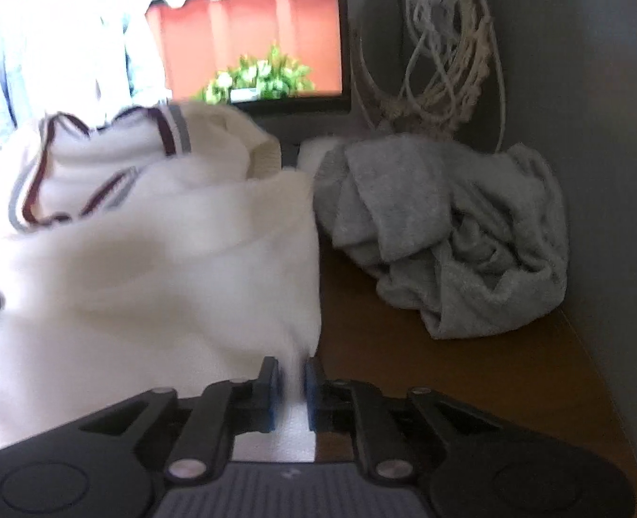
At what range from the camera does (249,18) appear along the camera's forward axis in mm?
240

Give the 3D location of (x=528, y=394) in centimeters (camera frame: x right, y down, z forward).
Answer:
(12.0, 7.4, 16.3)

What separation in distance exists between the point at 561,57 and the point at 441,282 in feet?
0.561

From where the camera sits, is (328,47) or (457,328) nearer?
(457,328)

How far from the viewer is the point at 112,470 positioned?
0.046m

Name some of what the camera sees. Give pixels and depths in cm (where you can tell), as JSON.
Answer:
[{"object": "brown table", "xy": [460, 393]}, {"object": "crumpled grey garment", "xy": [451, 241]}, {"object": "lit screen", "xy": [199, 23], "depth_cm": 23.6}]

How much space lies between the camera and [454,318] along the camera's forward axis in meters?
0.173

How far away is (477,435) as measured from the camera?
0.064 m

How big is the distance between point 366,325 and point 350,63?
8.83 inches

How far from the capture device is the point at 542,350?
0.183 metres

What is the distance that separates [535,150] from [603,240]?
0.278 feet

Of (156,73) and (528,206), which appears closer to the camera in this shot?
(528,206)

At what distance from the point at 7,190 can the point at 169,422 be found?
30.7 cm

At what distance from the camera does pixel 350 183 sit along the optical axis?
21.5cm

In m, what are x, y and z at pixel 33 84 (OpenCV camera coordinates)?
(-0.267, -0.174, 0.224)

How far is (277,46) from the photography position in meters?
0.257

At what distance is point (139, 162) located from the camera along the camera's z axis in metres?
0.273

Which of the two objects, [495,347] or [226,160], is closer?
[495,347]
